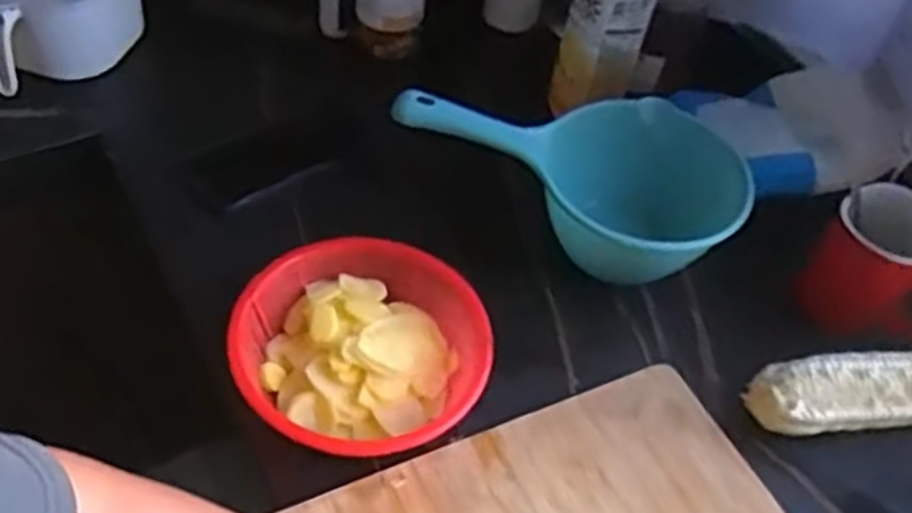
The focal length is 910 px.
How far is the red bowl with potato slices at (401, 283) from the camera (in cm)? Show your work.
Opposite edges: (226, 348), (493, 348)
True size: about 18.9 cm
Size in the image = 493 - 226 = 267 px
Distance from the camera = focal length * true size / size in the image = 910 * 18.9 / 267 = 64.4 cm
